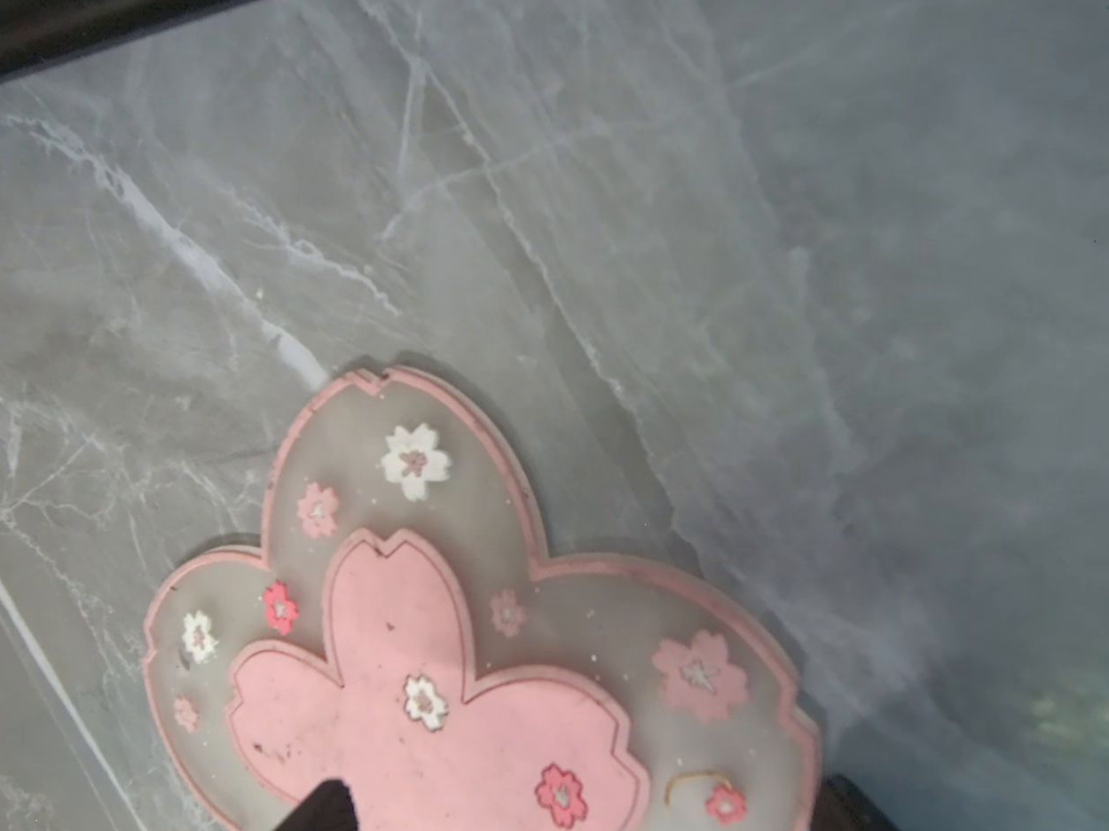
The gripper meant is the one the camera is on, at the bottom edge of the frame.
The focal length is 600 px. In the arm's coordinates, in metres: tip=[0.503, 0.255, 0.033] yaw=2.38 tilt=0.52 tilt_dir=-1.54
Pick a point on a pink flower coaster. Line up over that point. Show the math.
Pink flower coaster: at (557, 724)
Spot straight below the gripper: (605, 758)
Offset right in the image ≈ -0.008 m
Offset up in the image ≈ 0.004 m
Image right, in the arm's axes = (cos(yaw), sin(yaw)) = (cos(2.38), sin(2.38)) = (-0.724, 0.690)
Image up, in the arm's axes = (-sin(yaw), cos(yaw)) = (-0.690, -0.724)
Move = offset right * image right + offset up * image up = -0.008 * (-0.724, 0.690) + 0.004 * (-0.690, -0.724) = (0.003, -0.008) m
Goal = tip + move = (0.503, 0.255) + (0.003, -0.008) = (0.506, 0.247) m
Distance to move = sqrt(0.003^2 + (-0.008)^2) = 0.009 m
Lined up before moving (within 0.02 m)? 0.009 < 0.02, so yes
